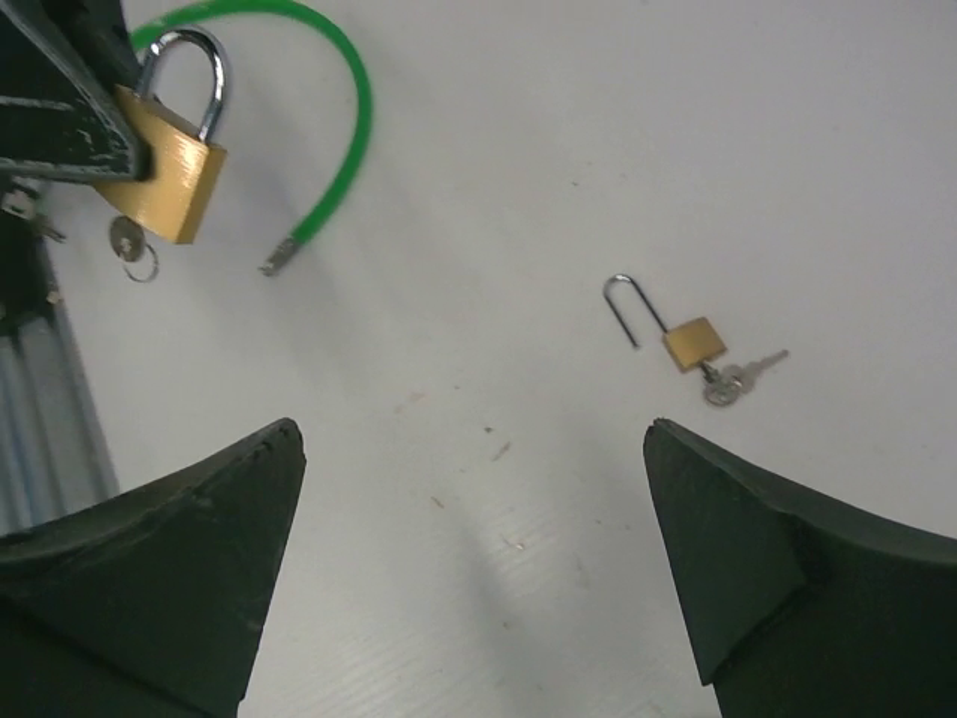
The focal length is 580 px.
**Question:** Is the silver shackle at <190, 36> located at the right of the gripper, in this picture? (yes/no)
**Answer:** No.

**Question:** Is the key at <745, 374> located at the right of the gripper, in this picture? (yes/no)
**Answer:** Yes.

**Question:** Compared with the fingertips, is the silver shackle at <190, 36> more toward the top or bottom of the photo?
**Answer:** The silver shackle at <190, 36> is nearer the top of the photo than the fingertips.

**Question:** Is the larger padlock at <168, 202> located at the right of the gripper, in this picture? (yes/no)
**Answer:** No.

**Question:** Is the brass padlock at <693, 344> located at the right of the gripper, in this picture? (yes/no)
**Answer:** Yes.

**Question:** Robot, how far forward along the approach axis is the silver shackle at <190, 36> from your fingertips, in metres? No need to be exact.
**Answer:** Approximately 0.14 m.

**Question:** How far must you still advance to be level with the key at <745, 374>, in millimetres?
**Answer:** Roughly 139 mm ahead of the tips.

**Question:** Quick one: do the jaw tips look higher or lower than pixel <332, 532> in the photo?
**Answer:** The jaw tips are higher in the photo.

